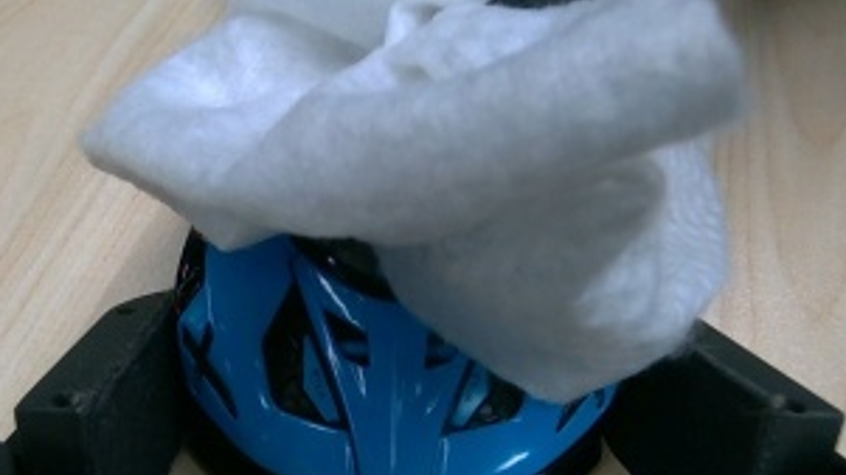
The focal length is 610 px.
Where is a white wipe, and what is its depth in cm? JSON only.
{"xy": [423, 122], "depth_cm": 4.8}
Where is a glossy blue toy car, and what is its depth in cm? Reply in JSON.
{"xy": [361, 423], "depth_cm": 7.5}
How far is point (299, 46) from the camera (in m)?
0.069
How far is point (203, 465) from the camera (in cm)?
9.4
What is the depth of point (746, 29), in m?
0.146
